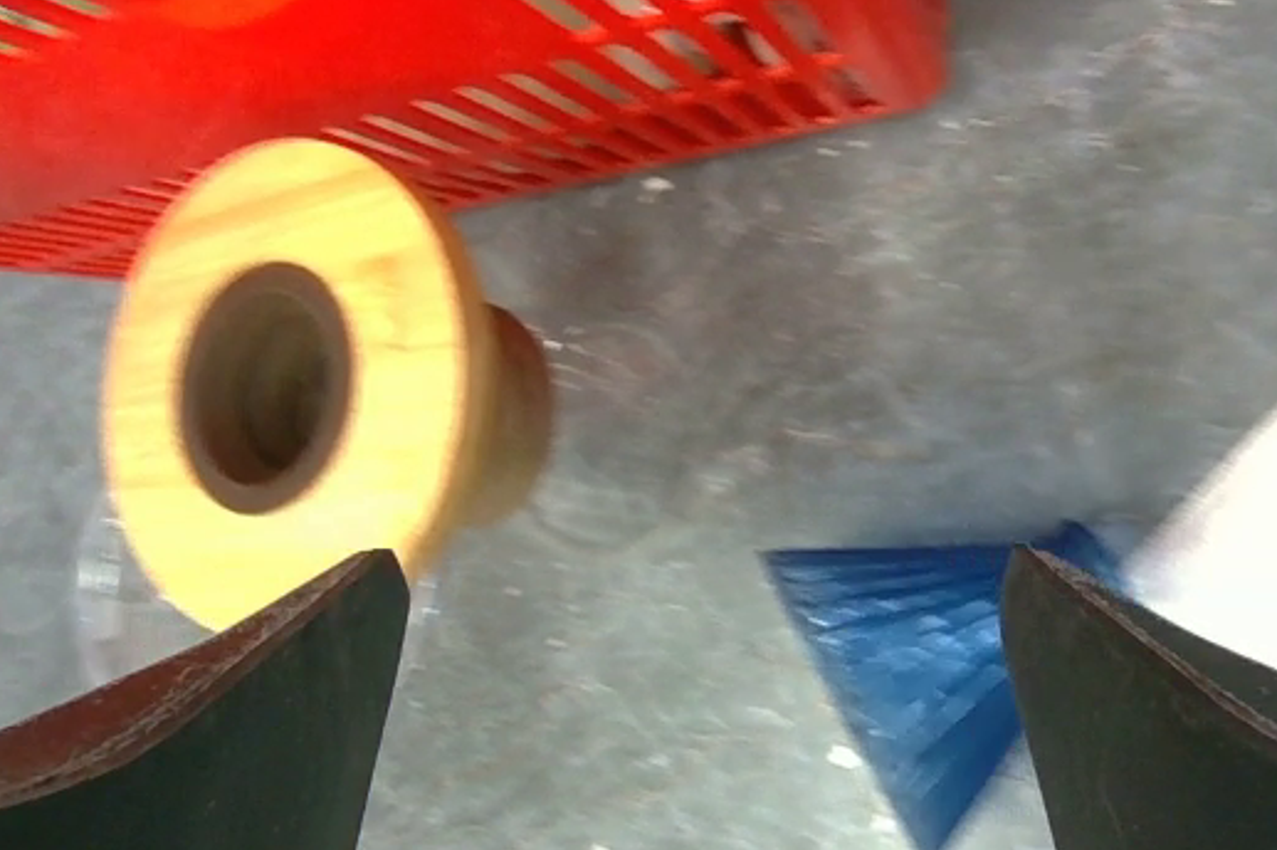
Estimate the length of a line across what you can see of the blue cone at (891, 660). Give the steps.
Physical span: about 6.7 cm
Opposite edges: (887, 549), (899, 818)
Span in the image = sqrt((899 - 887)^2 + (818 - 549)^2) = 269 px
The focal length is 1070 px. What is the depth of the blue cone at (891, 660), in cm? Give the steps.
Depth = focal length * physical span / span in the image = 1070 * 6.7 / 269 = 26.7 cm
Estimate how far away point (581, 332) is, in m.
0.39
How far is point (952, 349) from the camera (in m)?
0.33
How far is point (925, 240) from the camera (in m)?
0.33
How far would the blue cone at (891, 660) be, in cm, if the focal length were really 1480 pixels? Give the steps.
Depth = focal length * physical span / span in the image = 1480 * 6.7 / 269 = 36.9 cm
